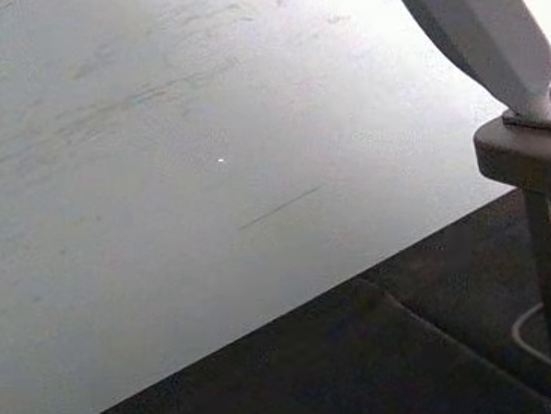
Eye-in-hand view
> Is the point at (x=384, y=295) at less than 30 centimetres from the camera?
no
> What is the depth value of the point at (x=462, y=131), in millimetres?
Around 833 millimetres.
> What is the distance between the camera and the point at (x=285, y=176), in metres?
Maybe 0.744 metres.
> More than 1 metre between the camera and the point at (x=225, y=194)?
no
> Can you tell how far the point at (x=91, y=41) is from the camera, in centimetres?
61.8 centimetres, roughly.
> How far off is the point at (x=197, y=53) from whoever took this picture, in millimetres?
Approximately 666 millimetres.
